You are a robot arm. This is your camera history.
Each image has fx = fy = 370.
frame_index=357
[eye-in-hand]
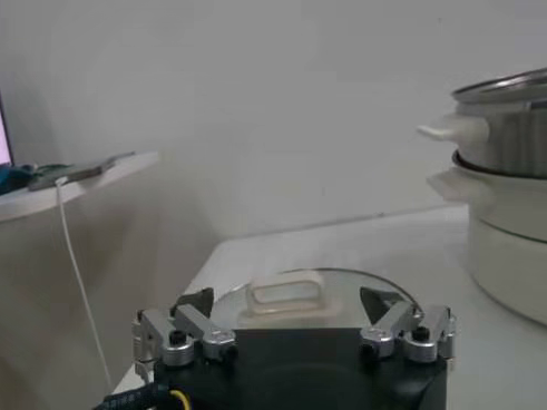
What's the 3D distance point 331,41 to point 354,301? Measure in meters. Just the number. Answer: 0.442
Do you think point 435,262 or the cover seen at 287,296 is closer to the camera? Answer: cover seen at 287,296
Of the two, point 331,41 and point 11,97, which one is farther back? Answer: point 11,97
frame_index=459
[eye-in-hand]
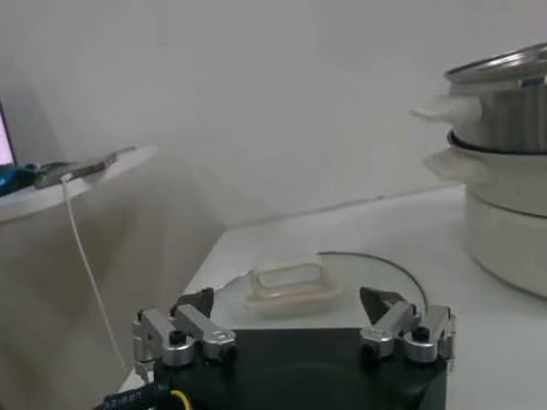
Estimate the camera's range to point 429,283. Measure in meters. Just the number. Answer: 0.422
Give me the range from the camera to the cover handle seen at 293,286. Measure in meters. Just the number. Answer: 0.415
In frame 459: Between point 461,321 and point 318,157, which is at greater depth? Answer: point 318,157
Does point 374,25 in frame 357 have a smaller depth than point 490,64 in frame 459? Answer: no
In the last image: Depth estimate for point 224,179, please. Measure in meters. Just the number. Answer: 0.753
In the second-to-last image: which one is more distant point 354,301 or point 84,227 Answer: point 84,227
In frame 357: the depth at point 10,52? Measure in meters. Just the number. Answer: 0.724
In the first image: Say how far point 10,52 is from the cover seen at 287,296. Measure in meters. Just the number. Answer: 0.751
